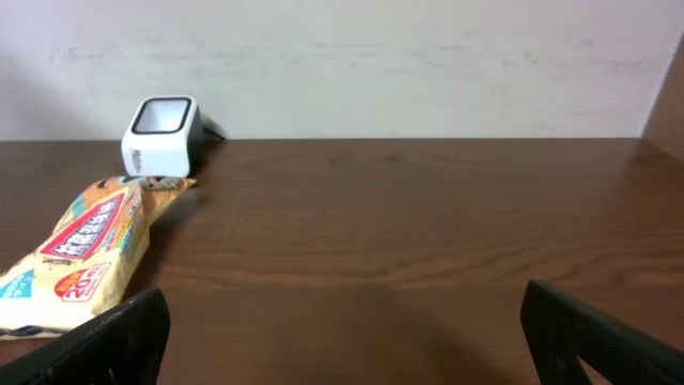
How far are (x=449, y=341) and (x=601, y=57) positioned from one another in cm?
53.8

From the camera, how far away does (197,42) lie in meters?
0.53

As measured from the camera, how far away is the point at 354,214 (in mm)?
413

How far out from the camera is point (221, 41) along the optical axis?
0.53 metres

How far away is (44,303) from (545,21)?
67.7 centimetres

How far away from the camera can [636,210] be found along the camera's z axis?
41.6 cm

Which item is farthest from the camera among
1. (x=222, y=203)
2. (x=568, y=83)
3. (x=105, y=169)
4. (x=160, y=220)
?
(x=568, y=83)

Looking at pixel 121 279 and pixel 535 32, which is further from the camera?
pixel 535 32

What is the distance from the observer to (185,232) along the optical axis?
0.39 meters

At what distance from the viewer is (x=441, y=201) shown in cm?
43.4

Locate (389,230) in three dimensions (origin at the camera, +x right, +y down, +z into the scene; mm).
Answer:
(56, 44, 386)

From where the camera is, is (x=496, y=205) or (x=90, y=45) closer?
(x=496, y=205)

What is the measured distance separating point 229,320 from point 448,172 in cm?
35.1

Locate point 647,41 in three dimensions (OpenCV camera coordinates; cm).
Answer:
(47.4, -23.1, 52.9)

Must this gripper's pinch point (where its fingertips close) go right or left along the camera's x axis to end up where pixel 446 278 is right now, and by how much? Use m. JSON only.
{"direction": "right", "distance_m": 0.100}

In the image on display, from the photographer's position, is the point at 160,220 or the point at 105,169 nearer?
the point at 160,220

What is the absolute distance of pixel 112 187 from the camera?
37.2 centimetres

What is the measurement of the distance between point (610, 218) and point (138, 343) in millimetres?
486

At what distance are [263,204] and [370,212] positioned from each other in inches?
5.20

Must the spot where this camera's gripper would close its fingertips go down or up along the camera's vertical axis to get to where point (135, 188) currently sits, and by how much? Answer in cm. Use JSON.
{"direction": "up", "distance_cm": 3.7}

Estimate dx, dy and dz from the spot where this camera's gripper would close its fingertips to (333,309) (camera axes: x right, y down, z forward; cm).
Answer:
(-0.4, 6.6, 19.9)

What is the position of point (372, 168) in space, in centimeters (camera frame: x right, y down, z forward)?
(4.9, -3.3, 51.1)

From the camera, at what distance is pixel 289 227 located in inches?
15.40

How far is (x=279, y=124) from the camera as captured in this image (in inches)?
23.46

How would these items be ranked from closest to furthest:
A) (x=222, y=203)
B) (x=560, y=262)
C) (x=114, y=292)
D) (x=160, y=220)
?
(x=114, y=292)
(x=560, y=262)
(x=160, y=220)
(x=222, y=203)

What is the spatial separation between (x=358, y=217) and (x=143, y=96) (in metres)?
0.43

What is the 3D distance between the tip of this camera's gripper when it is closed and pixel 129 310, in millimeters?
51
